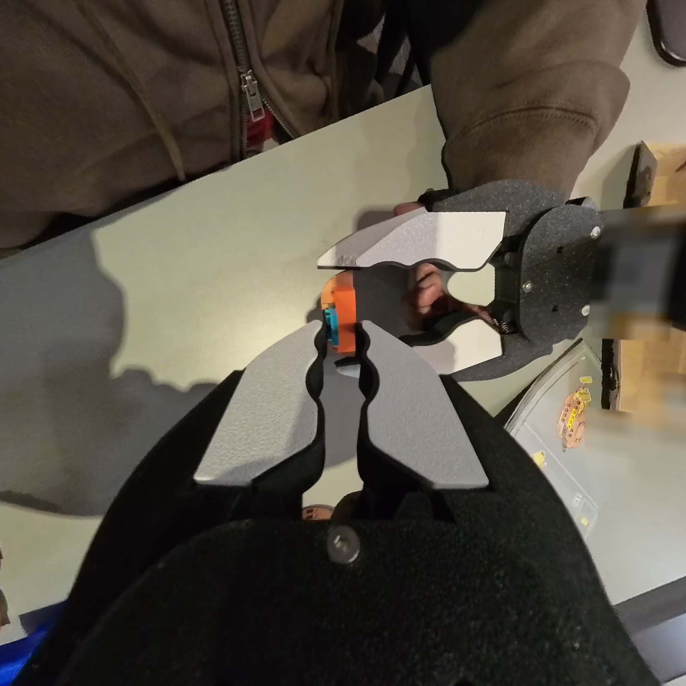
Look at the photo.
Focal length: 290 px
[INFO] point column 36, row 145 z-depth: 14.9 centimetres
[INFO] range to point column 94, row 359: 25.7 centimetres
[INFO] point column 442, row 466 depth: 6.8 centimetres
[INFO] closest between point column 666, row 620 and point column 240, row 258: Point column 240, row 258
